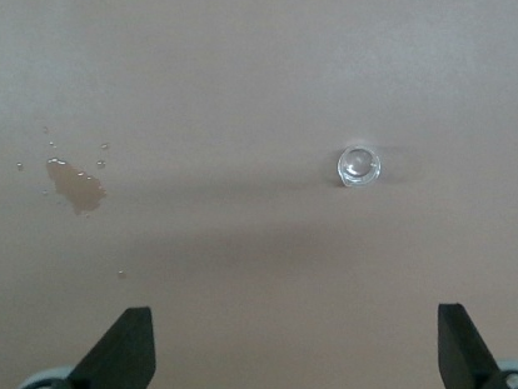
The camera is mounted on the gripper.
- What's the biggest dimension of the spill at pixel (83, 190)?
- About 88 mm.
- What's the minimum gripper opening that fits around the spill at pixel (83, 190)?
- About 44 mm.
